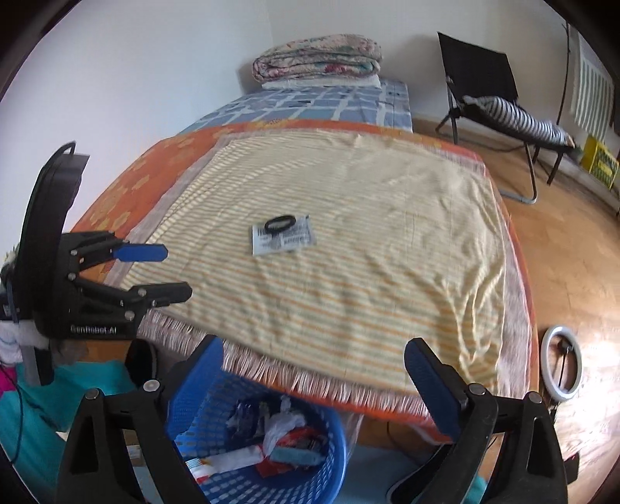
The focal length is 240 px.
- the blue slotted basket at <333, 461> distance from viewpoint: 8.0 in
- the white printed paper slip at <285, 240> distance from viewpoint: 11.7 in
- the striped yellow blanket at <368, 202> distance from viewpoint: 13.3 in
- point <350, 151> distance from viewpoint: 17.0 in
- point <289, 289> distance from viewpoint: 10.3 in
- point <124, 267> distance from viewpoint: 12.5 in
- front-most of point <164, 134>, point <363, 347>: Point <363, 347>
